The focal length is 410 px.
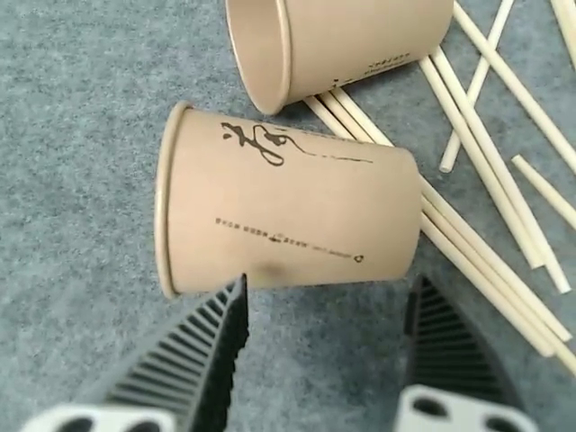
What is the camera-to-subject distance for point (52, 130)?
215 mm

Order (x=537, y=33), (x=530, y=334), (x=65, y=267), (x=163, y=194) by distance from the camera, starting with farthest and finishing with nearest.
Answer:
(x=537, y=33) → (x=65, y=267) → (x=530, y=334) → (x=163, y=194)

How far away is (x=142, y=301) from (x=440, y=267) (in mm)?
136

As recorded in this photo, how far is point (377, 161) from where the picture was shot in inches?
5.64

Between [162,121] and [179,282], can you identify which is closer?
[179,282]

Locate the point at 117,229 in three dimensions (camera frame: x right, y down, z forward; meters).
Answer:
(-0.082, 0.006, 0.197)

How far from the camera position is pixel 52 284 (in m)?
0.190

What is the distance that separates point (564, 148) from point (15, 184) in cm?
27.0

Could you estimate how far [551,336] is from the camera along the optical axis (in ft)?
0.557

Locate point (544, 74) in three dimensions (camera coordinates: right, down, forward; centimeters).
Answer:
(13.3, -7.3, 21.0)

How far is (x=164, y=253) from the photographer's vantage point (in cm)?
12.8

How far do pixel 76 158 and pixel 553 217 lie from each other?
23.3cm

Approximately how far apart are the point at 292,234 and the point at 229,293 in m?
0.033

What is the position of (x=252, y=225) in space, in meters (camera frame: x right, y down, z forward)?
(-0.011, 0.003, 0.131)

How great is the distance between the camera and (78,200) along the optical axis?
20.2cm

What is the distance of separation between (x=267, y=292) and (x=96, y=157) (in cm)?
11.3

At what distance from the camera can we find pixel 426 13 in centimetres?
17.7

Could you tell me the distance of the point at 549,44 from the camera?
21.5 cm

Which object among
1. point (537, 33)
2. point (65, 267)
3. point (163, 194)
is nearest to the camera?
point (163, 194)

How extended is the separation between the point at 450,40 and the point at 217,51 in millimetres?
126

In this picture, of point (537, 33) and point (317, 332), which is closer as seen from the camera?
point (317, 332)

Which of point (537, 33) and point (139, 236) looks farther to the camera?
point (537, 33)

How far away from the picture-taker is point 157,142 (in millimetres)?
209
